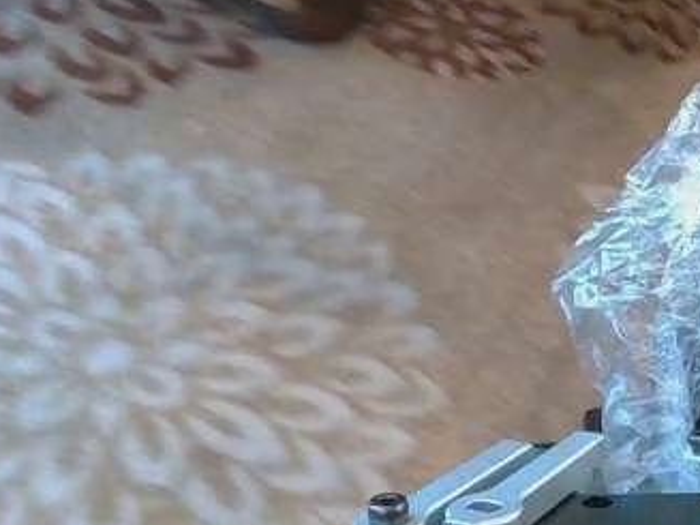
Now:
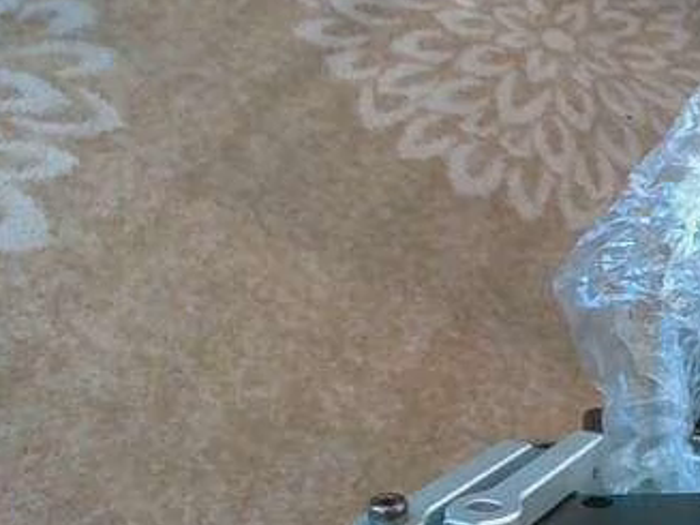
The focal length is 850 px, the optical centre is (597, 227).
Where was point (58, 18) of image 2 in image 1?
[390, 303]
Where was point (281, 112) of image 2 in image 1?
[571, 382]
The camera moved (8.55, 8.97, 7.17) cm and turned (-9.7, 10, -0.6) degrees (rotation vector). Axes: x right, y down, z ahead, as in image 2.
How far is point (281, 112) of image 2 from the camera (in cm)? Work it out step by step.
Match in image 1: (571, 382)
Lens distortion: small
Without the rotation = (571, 382) rotated by (9.7, -10, 0.6) degrees = (421, 237)
Parallax in x = 421 − 281 = 140 px
Pixels from centre = 421 − 597 = -176 px
Depth = (focal length × move right − pixels from centre × move ahead) / parallax = (850 × 8.55 − (-176) × 7.17) / 140 = (7267.5 − (-1261.92)) / 140 = 8529.42 / 140 = 60.9 cm
